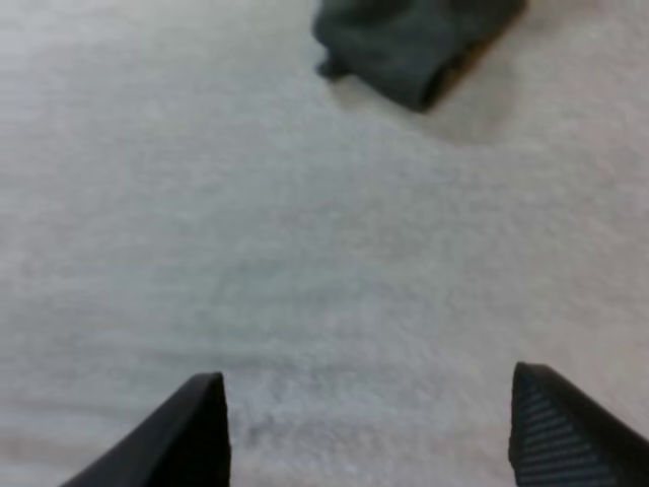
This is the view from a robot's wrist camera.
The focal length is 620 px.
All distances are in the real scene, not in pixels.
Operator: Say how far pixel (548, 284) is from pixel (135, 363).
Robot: ~279 millimeters.
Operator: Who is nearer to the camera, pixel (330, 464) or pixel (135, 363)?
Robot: Pixel (330, 464).
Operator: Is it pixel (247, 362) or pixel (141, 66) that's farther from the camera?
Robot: Pixel (141, 66).
